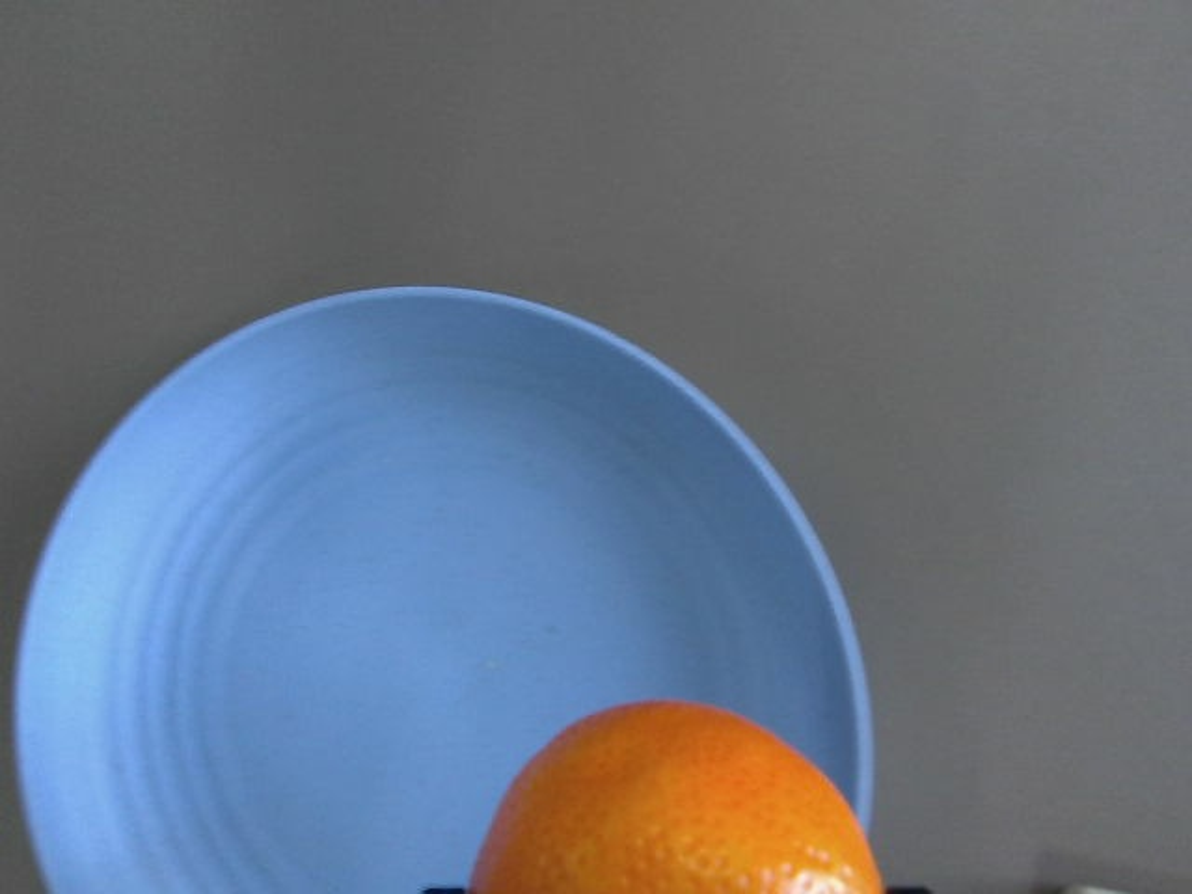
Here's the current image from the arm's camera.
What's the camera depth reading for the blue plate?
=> Depth: 10.0 inches.
